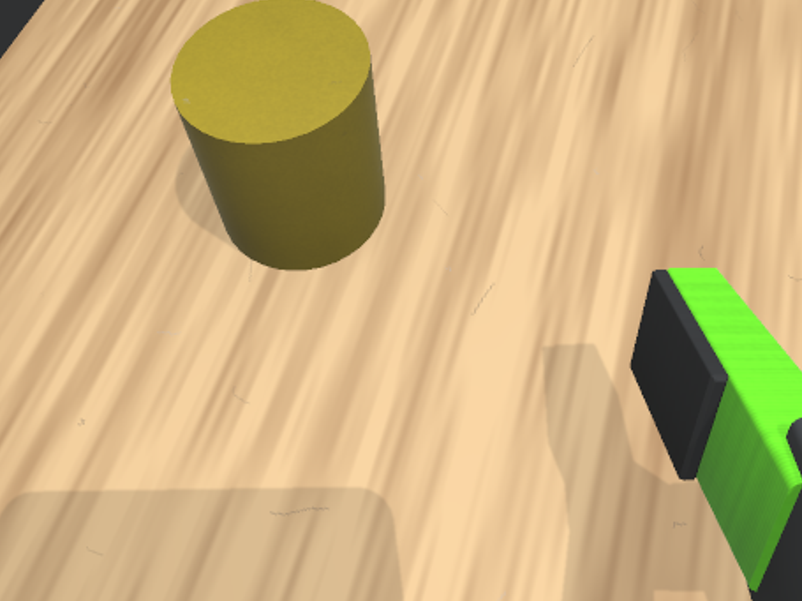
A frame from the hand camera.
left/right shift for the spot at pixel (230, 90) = Left 0.4 in
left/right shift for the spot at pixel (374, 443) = Right 0.6 in
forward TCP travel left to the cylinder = 1.1 in
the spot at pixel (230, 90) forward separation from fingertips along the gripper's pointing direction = 1.5 in
